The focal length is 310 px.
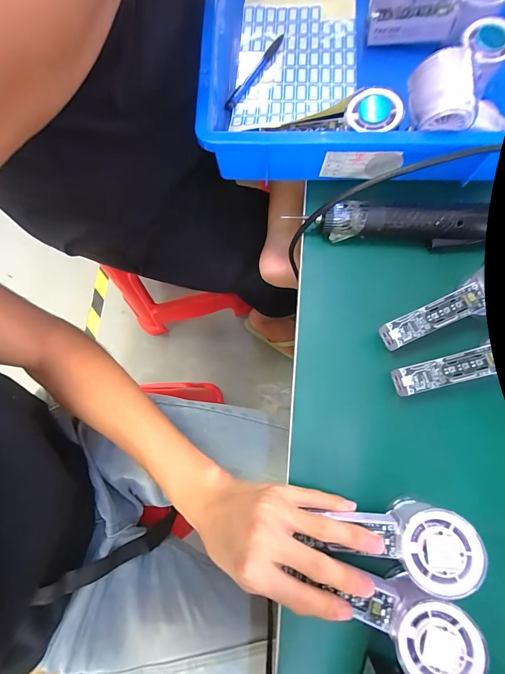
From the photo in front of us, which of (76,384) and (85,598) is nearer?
(76,384)

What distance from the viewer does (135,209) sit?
0.455 meters

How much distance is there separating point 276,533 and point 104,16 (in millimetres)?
395

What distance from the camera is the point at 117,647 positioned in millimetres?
388

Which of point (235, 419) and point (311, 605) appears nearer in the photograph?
point (311, 605)

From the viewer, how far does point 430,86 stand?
29.0 centimetres

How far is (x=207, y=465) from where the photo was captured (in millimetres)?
306

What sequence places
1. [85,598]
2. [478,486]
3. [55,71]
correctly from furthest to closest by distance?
[85,598] → [478,486] → [55,71]

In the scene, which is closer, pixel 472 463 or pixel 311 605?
pixel 311 605

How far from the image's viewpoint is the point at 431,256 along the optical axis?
34.7cm

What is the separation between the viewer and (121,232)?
473 millimetres

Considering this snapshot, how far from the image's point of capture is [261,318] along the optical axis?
1.082 m

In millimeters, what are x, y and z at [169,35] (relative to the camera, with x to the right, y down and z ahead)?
(-97, -349, 363)

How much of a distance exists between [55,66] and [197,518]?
364 mm

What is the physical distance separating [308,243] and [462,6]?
1.074 feet

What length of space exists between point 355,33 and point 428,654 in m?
0.654

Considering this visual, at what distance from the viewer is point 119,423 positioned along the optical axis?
0.317 metres

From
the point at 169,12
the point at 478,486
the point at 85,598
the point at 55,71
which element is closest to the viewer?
the point at 55,71

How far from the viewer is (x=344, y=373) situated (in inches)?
13.34

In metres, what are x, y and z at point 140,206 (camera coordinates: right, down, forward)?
(-0.163, -0.190, 0.455)

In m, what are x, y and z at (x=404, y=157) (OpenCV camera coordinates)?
(0.160, -0.189, 0.329)

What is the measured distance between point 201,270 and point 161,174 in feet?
0.579

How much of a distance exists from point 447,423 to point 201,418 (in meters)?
0.312
